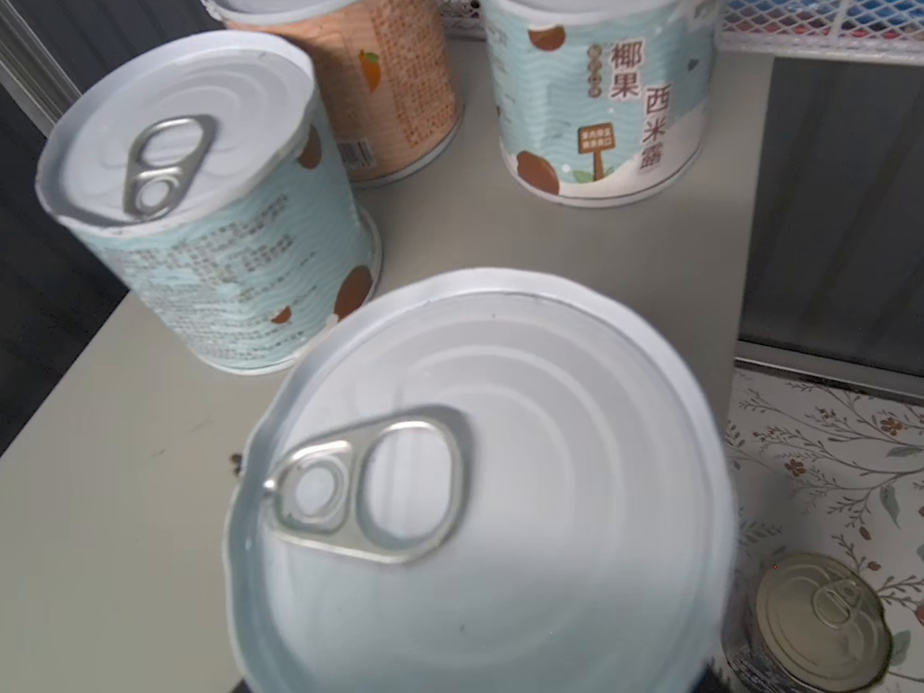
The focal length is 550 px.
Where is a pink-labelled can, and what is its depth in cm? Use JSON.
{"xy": [481, 548], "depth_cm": 7.4}
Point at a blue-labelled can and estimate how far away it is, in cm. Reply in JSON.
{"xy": [205, 209], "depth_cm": 12.6}
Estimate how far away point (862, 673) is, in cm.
31.1
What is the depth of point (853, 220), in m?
0.42
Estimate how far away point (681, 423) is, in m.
0.08
